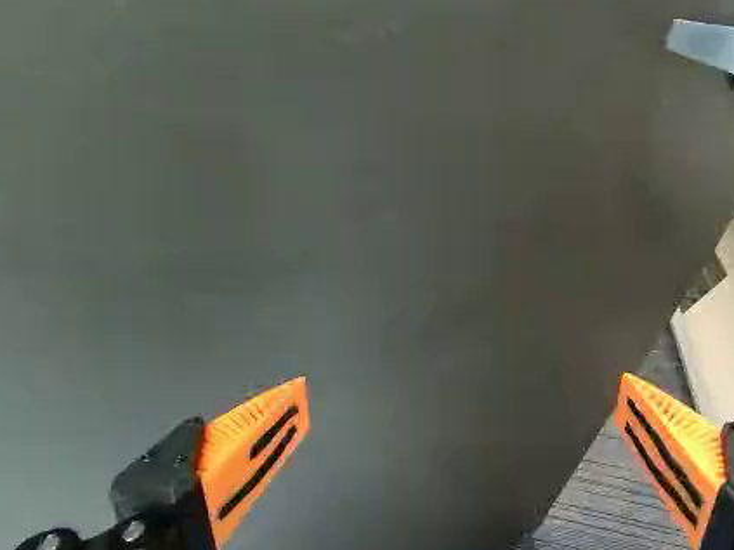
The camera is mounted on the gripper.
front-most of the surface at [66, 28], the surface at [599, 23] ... The surface at [66, 28].
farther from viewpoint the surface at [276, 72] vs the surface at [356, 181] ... The surface at [356, 181].
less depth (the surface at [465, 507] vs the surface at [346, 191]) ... The surface at [346, 191].
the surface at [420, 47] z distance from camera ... 0.218 metres.
